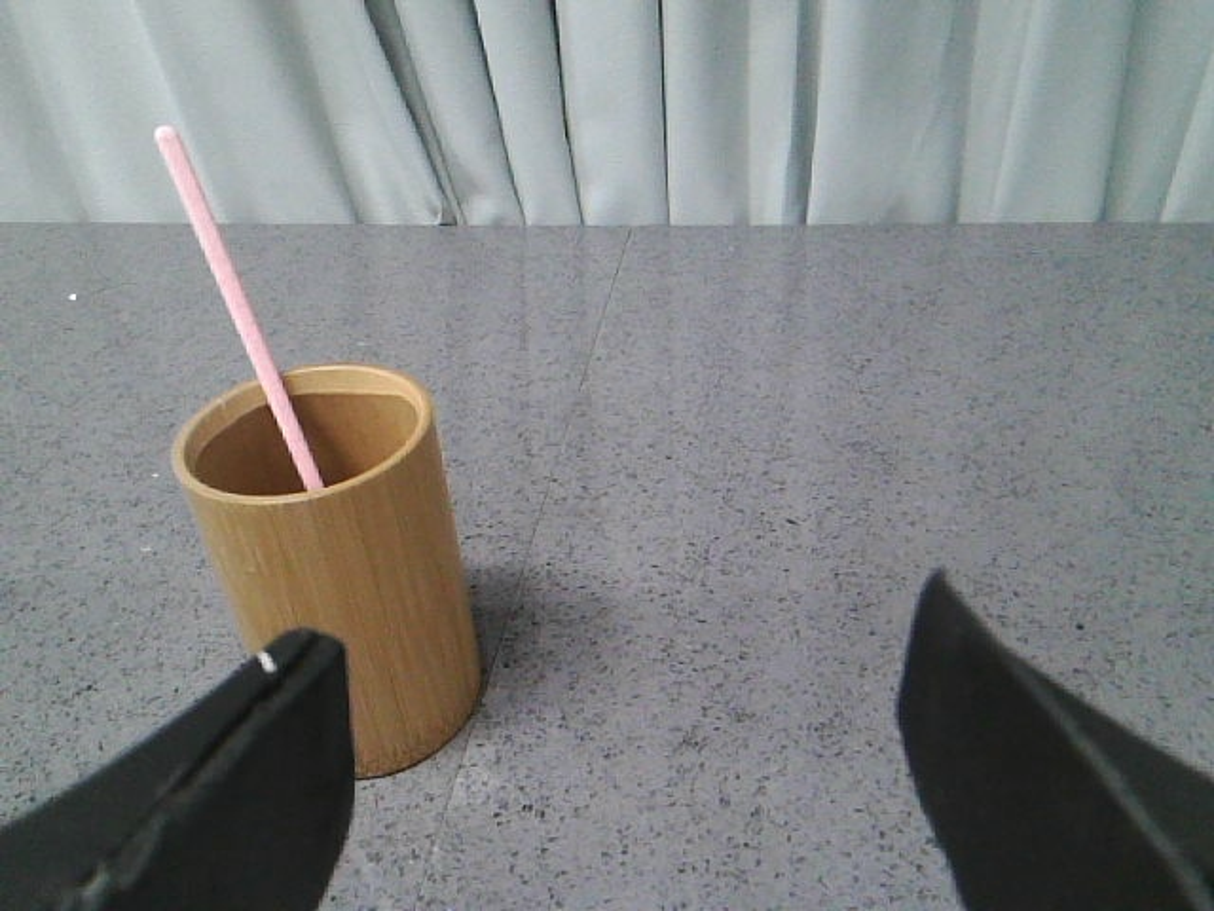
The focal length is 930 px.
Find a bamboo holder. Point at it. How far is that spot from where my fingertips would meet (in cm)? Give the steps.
Where the fingertips would meet: pixel (624, 690), depth: about 11.7 cm
Bamboo holder: pixel (342, 560), depth: about 28.9 cm
Ahead = object depth - fingertip depth = 28.9 - 11.7 = 17.2 cm
Right of the fingertips: about -8.3 cm
Down from the fingertips: about 0.7 cm
Distance = sqrt(ahead^2 + right^2 + down^2) = sqrt(17.2^2 + (-8.3)^2 + 0.7^2) = 19.1 cm
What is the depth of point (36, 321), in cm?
68.0
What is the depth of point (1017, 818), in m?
0.087
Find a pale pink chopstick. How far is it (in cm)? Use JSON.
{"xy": [243, 314], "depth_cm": 32.1}
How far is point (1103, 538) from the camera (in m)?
0.425
